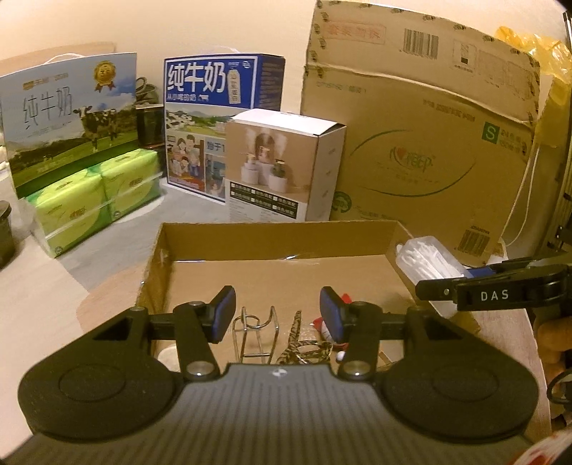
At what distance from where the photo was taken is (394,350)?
24.5cm

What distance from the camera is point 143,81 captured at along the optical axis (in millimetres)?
1170

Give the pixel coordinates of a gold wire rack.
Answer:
(256, 334)

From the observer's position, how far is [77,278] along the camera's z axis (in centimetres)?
29.2

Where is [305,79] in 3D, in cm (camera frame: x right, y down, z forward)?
(4.3, -24.2, 39.1)

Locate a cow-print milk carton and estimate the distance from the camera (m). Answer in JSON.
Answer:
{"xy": [72, 118], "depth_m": 0.316}

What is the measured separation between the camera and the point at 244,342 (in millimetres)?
259

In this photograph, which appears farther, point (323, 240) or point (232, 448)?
point (323, 240)

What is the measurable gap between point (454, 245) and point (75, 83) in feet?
2.316

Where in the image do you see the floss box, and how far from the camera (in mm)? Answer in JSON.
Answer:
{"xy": [427, 261], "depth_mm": 230}

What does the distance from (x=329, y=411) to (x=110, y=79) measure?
0.531 meters

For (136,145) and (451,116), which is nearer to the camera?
(451,116)

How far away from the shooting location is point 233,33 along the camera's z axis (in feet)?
3.038

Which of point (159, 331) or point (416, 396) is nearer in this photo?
point (416, 396)

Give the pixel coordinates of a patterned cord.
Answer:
[304, 349]

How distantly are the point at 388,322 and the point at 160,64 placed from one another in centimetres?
154.1

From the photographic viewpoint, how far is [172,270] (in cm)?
33.3

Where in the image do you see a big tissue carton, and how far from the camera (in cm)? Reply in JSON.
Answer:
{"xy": [425, 143], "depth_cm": 35.1}

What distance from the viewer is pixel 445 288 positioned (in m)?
0.184

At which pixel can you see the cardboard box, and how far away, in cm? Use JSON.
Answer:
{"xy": [275, 240], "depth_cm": 35.8}

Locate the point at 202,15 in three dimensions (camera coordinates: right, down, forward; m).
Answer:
(-0.364, -0.998, 0.926)

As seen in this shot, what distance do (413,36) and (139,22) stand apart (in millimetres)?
1545

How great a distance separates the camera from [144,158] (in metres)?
0.444
